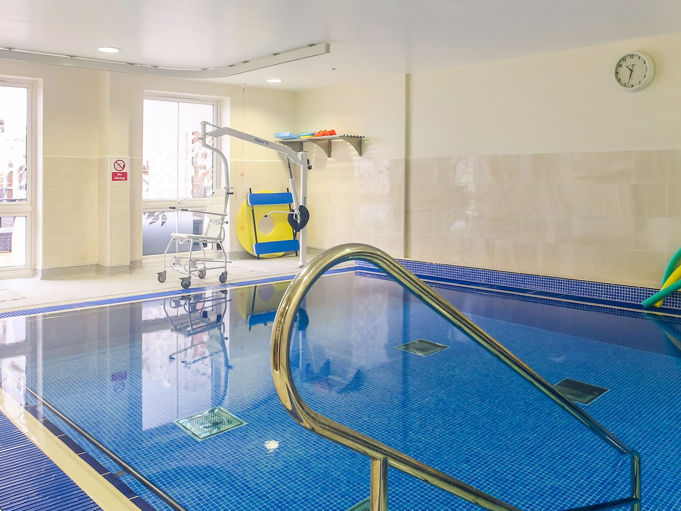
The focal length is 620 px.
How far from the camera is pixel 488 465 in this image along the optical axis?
272 cm

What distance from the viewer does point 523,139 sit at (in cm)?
652

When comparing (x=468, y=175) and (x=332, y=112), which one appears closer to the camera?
(x=468, y=175)

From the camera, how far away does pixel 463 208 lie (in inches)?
285

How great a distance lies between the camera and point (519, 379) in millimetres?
4181

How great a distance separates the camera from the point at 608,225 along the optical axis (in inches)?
232

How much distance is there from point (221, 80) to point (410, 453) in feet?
21.9

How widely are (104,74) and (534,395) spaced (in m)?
6.34

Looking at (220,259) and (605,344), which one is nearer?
(605,344)

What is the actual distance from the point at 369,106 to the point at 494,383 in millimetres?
5236

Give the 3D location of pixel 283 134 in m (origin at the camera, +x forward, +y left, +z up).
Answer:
(8.61, 0.78, 1.69)

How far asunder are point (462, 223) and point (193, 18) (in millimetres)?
3808

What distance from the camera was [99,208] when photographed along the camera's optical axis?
25.2 feet

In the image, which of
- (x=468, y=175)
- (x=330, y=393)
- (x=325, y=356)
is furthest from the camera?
(x=468, y=175)

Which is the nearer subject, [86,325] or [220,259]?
[86,325]

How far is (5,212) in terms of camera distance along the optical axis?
734 centimetres

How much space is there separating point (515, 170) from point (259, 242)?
3.79 meters

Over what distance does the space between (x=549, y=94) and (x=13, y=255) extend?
6293 mm

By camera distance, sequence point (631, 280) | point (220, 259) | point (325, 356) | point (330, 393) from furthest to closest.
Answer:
point (220, 259) → point (631, 280) → point (325, 356) → point (330, 393)

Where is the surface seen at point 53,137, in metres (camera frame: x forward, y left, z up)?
(7.33, 3.27, 1.37)

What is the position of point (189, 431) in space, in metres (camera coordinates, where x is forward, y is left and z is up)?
(3.16, 0.72, -0.84)

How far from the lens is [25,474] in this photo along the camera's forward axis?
8.81 feet

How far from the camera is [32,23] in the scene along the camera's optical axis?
524cm
